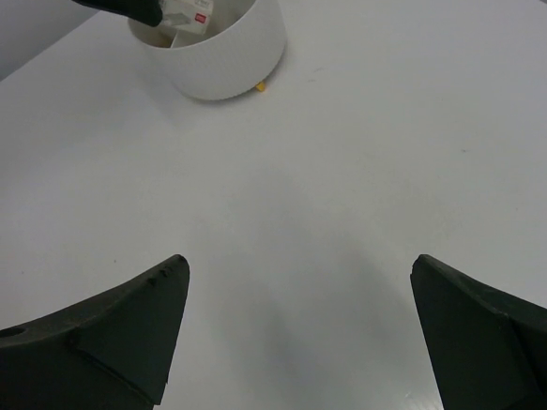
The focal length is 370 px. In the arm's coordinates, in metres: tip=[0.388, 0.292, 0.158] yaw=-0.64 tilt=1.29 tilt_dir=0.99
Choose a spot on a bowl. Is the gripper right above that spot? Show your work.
Bowl: pixel (225, 45)
Spot straight below the gripper: (347, 323)
Error right in the image ≈ -0.086 m
Error up in the image ≈ 0.233 m
Image right, in the arm's axes = (cos(yaw), sin(yaw)) = (cos(-0.64), sin(-0.64)) = (0.802, -0.597)
Image up, in the arm's axes = (-sin(yaw), cos(yaw)) = (0.597, 0.802)
Move = error right · image right + error up · image up = -0.086 · (0.802, -0.597) + 0.233 · (0.597, 0.802) = (0.070, 0.238) m
New position = tip + move = (0.388, 0.292) + (0.070, 0.238) = (0.458, 0.530) m
Length of the move = √(0.070² + 0.238²) = 0.248 m
Lined up (within 0.02 m)? 0.248 ≥ 0.02, so no
